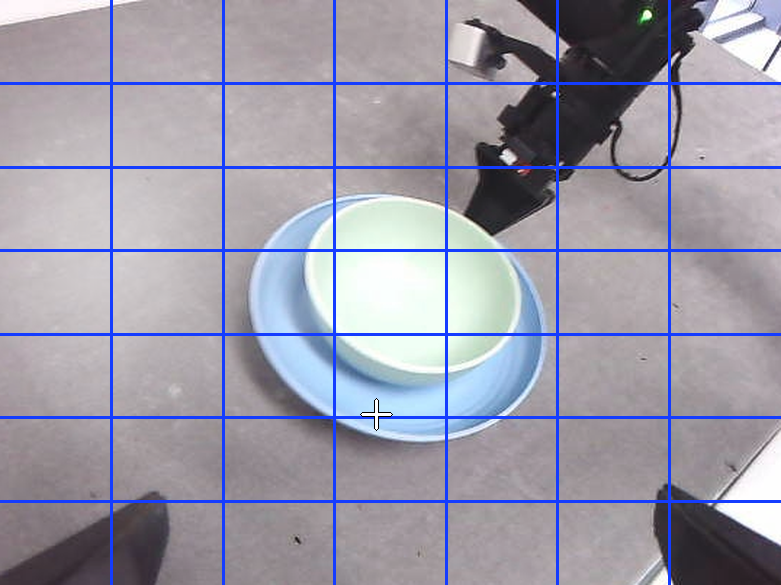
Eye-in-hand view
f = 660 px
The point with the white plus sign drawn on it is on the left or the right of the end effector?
Left

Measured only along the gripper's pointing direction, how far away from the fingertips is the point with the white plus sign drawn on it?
290 mm

